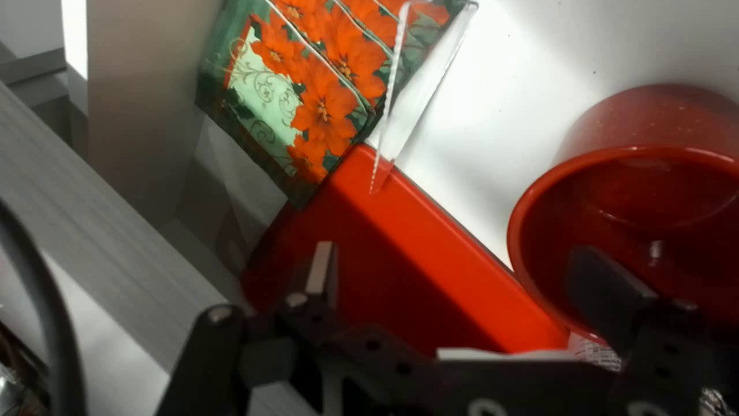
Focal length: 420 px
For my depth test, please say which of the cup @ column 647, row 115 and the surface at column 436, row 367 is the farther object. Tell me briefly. The cup @ column 647, row 115, I'd say.
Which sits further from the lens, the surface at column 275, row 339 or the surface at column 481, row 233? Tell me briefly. The surface at column 481, row 233, it's more distant.
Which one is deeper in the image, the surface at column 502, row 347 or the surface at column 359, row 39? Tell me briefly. My answer is the surface at column 502, row 347.
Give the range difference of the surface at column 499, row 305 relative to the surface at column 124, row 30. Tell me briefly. 70 mm behind.
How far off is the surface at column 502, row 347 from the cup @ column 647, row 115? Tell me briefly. Estimated: 214 mm.
